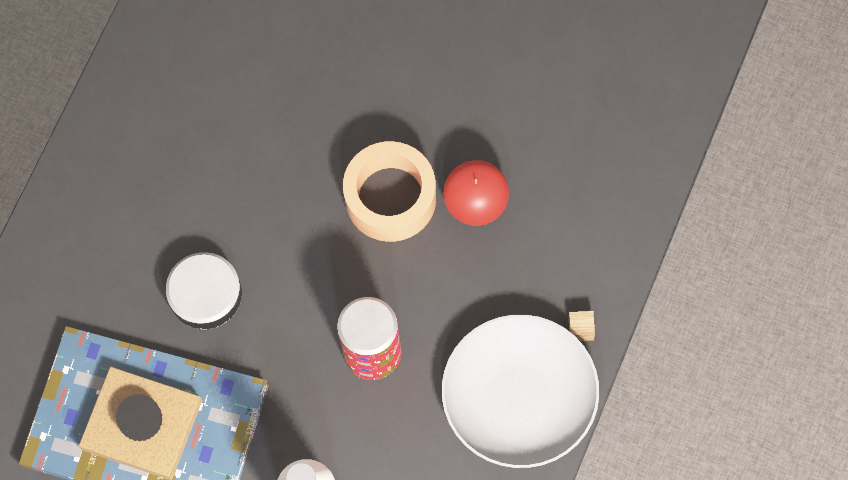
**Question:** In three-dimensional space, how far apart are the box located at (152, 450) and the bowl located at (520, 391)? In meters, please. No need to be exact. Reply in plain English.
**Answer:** I'd say 0.4 m.

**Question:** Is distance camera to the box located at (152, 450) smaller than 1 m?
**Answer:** No

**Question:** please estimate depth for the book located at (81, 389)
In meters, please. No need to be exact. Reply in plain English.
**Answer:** Approximately 2.4 m.

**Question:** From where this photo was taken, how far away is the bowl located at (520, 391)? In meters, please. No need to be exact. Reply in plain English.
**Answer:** The camera is 2.4 m from the bowl located at (520, 391).

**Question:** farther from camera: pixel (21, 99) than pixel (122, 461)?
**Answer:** Yes

